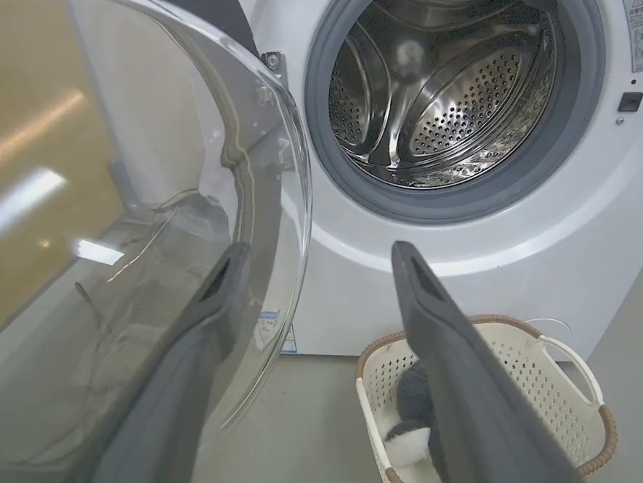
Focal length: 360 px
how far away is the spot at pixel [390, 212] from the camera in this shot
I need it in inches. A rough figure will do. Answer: 20 in.
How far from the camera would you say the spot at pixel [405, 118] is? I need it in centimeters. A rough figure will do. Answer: 79 cm.
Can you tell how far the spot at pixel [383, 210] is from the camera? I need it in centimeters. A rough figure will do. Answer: 50 cm.
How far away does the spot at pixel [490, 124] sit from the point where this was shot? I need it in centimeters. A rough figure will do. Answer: 72 cm.
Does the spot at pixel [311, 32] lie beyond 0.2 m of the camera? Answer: Yes.
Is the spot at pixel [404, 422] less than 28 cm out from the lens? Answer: No.
